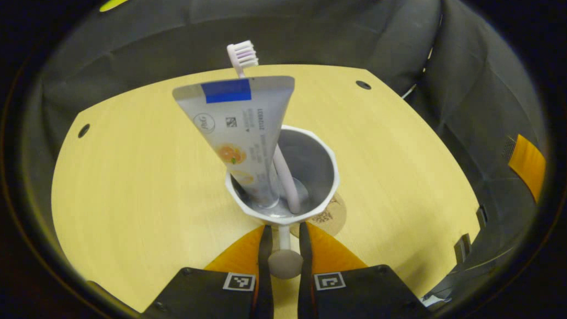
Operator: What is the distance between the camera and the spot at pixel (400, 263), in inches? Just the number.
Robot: 7
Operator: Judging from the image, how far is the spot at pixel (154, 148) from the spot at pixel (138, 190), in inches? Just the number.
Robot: 4
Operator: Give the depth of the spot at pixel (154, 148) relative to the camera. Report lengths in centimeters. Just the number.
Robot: 26
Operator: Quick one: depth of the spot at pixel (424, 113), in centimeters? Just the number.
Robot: 56
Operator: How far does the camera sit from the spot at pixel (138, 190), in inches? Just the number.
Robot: 8
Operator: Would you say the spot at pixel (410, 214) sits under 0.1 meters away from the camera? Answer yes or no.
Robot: No
